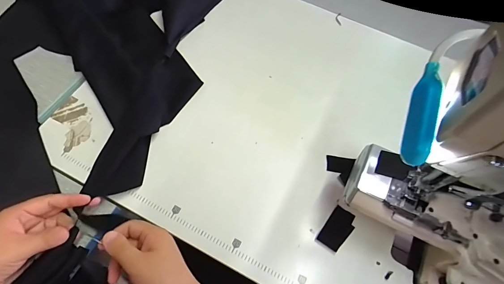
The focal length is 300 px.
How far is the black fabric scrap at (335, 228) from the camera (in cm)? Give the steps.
Endpoints: (349, 212), (326, 246)
Physical span ≈ 5.9 cm
Span in the image = √((349 - 326)² + (246 - 212)²) = 41 px
Depth = focal length · physical span / span in the image = 300 · 5.9 / 41 = 43.2 cm
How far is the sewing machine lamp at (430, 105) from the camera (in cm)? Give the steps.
Endpoints: (465, 29), (405, 164)
Physical span ≈ 11.8 cm
Span in the image = √((465 - 405)² + (164 - 29)²) = 148 px
Depth = focal length · physical span / span in the image = 300 · 11.8 / 148 = 23.9 cm
